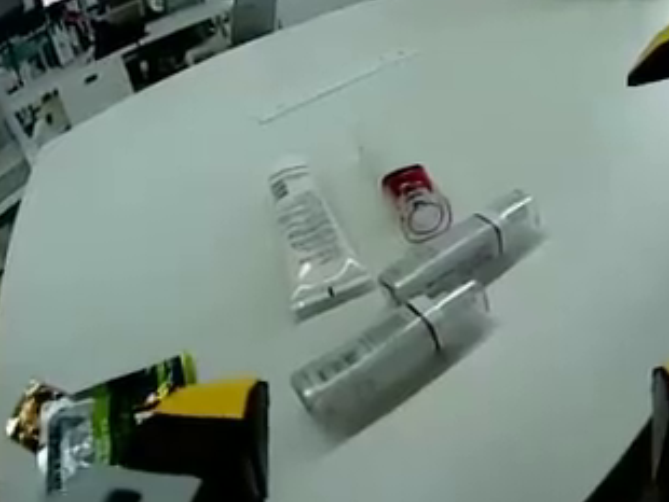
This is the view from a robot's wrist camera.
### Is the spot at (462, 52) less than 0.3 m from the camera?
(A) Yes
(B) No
(B) No

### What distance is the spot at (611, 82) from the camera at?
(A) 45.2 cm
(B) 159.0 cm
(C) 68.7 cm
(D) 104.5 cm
(A) 45.2 cm

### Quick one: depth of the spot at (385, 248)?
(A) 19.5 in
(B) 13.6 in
(B) 13.6 in

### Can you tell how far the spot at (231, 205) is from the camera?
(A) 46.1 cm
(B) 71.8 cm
(A) 46.1 cm

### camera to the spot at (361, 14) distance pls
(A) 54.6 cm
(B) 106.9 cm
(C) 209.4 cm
(B) 106.9 cm

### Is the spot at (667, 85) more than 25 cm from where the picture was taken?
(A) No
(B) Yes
(B) Yes

